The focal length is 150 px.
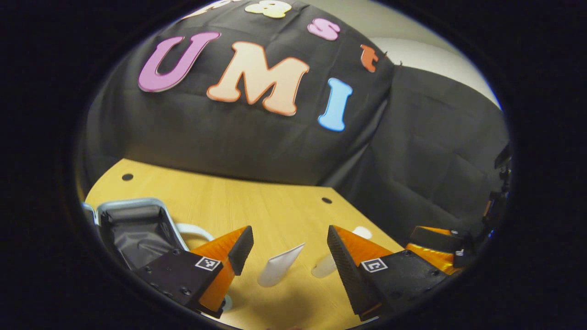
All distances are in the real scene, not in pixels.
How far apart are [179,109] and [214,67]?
7.88 inches

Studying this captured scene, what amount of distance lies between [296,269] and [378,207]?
0.67 metres

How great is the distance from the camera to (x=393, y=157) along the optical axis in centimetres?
70.8

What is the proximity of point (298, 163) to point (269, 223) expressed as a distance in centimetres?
35.0

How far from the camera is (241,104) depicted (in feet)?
1.44

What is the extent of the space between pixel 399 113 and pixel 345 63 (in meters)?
0.50

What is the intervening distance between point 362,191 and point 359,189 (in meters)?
0.02

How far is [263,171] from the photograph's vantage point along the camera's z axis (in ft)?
1.99

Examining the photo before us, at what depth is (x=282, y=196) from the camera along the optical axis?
1.942 feet

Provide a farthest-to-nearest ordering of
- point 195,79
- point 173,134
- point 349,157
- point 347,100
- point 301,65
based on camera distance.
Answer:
point 349,157 → point 347,100 → point 301,65 → point 173,134 → point 195,79

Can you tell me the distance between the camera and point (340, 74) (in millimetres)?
561

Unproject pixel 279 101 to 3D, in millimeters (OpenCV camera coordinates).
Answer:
(-50, -287, 493)

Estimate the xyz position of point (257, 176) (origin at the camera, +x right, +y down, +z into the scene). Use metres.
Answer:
(-0.152, 0.036, 0.605)

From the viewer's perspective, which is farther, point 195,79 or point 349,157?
point 349,157

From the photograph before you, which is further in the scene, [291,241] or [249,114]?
[249,114]

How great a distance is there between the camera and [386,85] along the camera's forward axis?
2.385 ft

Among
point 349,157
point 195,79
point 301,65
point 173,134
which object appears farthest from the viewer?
point 349,157

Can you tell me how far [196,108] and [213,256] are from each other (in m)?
0.50

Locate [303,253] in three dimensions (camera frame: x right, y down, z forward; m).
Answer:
(0.027, 0.248, 0.320)

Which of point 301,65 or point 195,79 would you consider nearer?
point 195,79

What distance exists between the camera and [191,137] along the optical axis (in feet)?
1.37

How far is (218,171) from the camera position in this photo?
1.720 feet

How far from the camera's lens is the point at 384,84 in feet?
2.36
